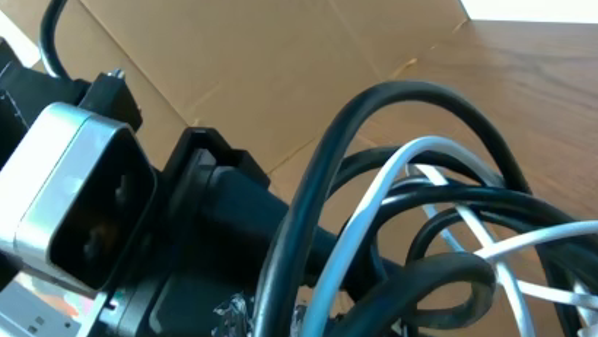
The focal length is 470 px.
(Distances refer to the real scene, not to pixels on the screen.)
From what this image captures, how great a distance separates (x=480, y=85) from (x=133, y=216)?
0.733 meters

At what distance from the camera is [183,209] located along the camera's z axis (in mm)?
170

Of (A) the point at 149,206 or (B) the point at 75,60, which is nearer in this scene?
(A) the point at 149,206

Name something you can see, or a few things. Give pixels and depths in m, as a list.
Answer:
- cardboard panel (235, 19): 0.935 m

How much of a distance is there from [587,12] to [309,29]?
1.544 feet

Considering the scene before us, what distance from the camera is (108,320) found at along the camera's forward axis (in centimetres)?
15.4

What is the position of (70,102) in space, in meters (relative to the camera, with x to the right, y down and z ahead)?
(-0.064, -0.018, 0.128)

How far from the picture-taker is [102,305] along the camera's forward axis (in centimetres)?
15.7

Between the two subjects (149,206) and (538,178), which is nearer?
(149,206)

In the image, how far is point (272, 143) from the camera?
1.032 metres

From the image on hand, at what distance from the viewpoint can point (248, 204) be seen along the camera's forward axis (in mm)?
169

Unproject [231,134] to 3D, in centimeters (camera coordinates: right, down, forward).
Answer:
(-14.7, -7.1, 101.1)

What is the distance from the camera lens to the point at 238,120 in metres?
1.002

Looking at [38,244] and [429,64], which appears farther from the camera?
[429,64]

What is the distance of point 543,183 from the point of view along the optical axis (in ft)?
1.750

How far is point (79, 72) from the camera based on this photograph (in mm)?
910

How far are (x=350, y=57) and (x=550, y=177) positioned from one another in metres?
0.555

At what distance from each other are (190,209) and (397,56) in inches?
36.32
